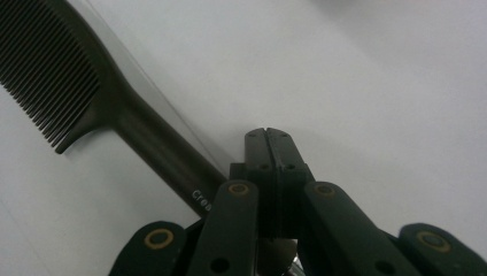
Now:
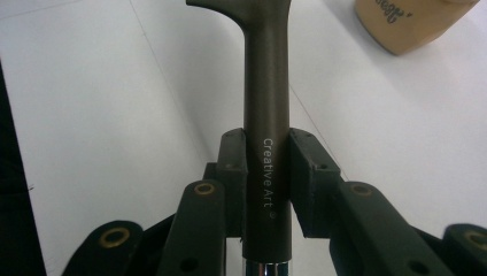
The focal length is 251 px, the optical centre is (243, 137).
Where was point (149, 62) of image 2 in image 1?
out of view
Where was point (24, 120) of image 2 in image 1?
out of view
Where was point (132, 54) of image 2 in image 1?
out of view
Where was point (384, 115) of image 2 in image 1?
[353, 121]
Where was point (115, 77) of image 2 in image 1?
out of view
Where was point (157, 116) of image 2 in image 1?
out of view
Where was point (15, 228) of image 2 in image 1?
out of view
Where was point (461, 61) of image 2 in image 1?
out of view
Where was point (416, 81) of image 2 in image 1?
[413, 27]
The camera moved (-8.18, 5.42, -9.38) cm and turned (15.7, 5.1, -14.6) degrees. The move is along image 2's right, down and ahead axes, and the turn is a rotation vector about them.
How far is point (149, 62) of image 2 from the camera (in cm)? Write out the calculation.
Match in image 1: out of view, so can't triangulate
Estimated depth ~ 20.4 cm
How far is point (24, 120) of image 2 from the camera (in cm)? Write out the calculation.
Match in image 1: out of view, so can't triangulate
Estimated depth ~ 17.7 cm
